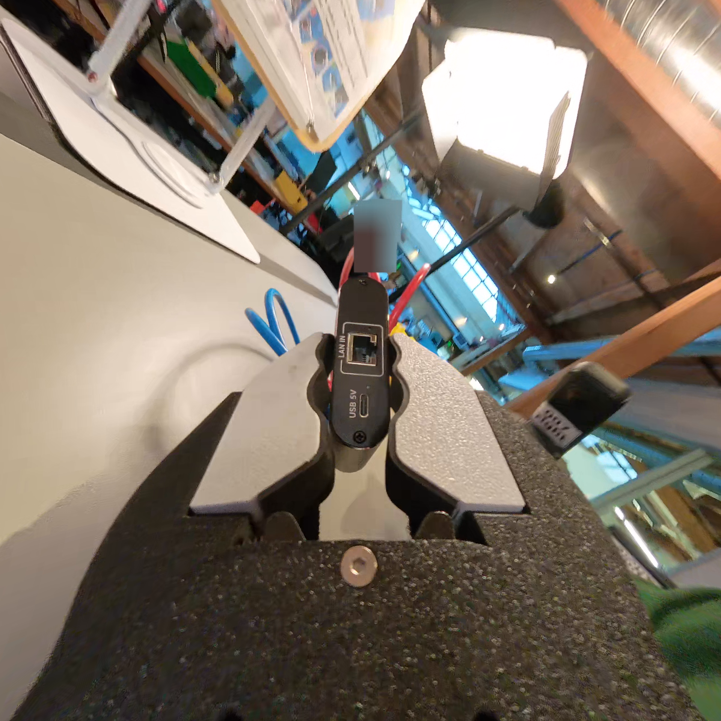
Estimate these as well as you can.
Measured from the camera, the black switch at <362, 374> is 4.6 inches away.
In this photo, of the white panel at <323, 58> and pixel <407, 484>, the one closer to the camera is pixel <407, 484>.
From the look of it, pixel <597, 14> is 69.7 inches from the camera.
From the viewpoint of this photo, pixel <454, 621> is 1.7 inches away.
The distance between the camera and pixel <506, 518> comes out to 2.4 inches.
